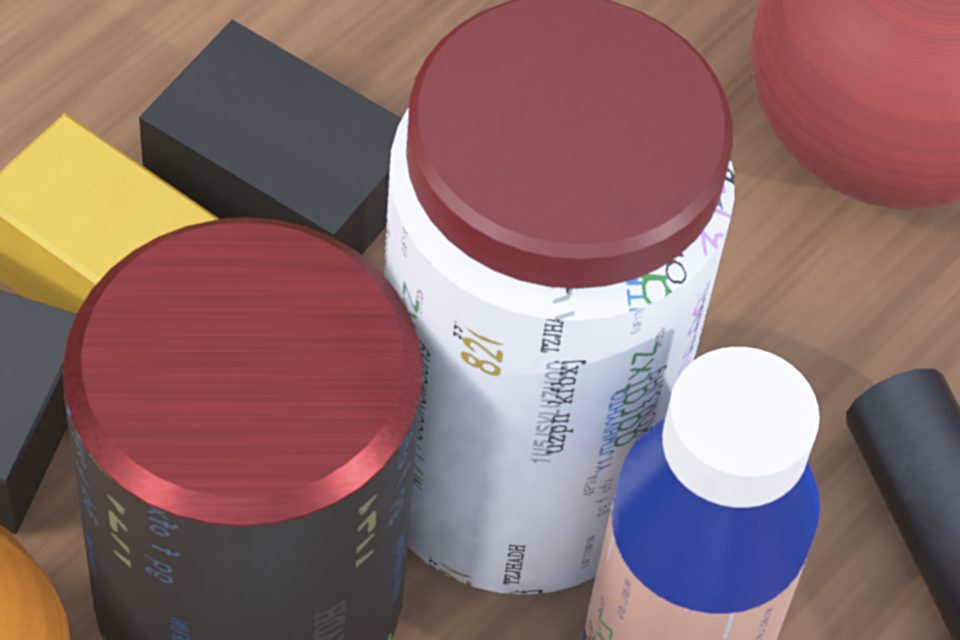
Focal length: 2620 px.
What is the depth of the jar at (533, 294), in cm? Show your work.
Physical size: about 6.6 cm
Edges: (393, 286), (707, 305)
Size in the image = sqrt((707 - 393)^2 + (305 - 286)^2) = 315 px
Distance = focal length * physical size / size in the image = 2620 * 6.6 / 315 = 54.9 cm
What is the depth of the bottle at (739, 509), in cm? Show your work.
Physical size: about 4.3 cm
Edges: (618, 482), (816, 527)
Size in the image = sqrt((816 - 618)^2 + (527 - 482)^2) = 203 px
Distance = focal length * physical size / size in the image = 2620 * 4.3 / 203 = 55.5 cm
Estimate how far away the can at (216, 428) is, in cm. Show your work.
Physical size: about 7.1 cm
Edges: (69, 428), (417, 428)
Size in the image = 417 - 69 = 348 px
Distance = focal length * physical size / size in the image = 2620 * 7.1 / 348 = 53.5 cm
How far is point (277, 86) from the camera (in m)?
0.680
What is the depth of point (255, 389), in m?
0.534
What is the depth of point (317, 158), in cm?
66.9
